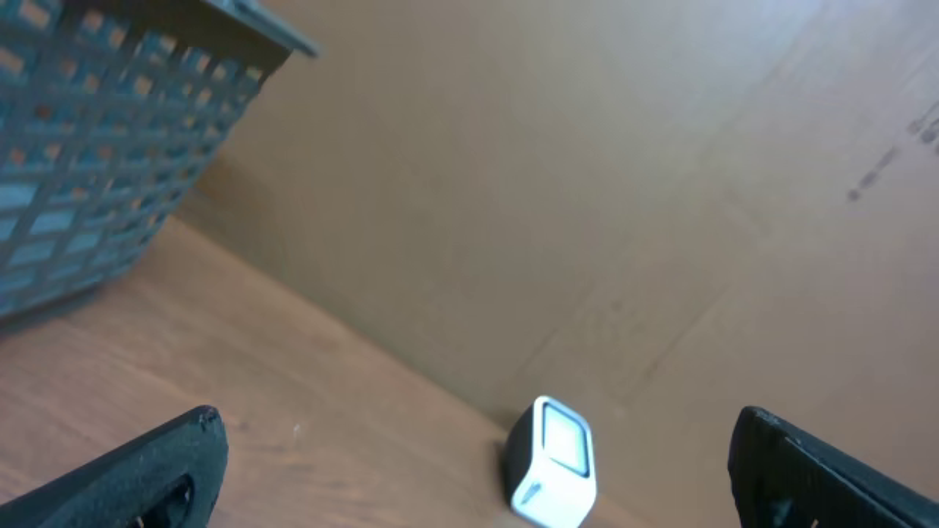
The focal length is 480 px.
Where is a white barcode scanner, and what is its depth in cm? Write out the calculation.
Position in the image: (549, 470)
Endpoints: (503, 462), (593, 462)
Span in pixels = 593 - 503 = 90 px
Real span: about 10.5 cm
Depth = focal length * real span / span in pixels = 480 * 10.5 / 90 = 56.0 cm
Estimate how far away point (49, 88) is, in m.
0.202
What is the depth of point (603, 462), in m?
0.687
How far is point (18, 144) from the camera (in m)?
0.207
